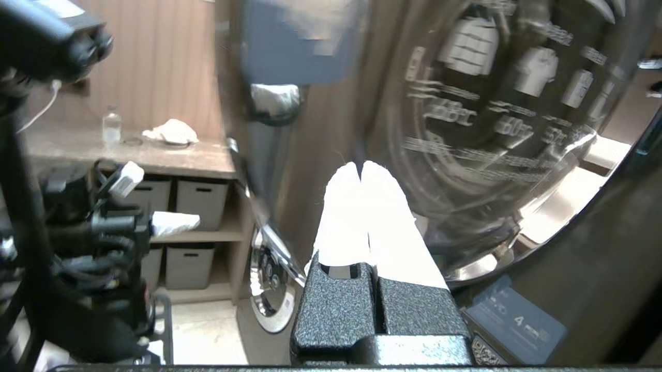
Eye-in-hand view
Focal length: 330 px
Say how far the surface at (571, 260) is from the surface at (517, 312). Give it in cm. approximately 12.2 centimetres
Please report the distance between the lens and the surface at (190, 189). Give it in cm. approximately 171.4 centimetres
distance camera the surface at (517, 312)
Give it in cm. approximately 53.5 centimetres
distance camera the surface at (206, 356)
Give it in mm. approximately 1643 millimetres
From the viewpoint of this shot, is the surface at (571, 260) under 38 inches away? yes
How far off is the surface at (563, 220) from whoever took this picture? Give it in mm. approximately 485 millimetres
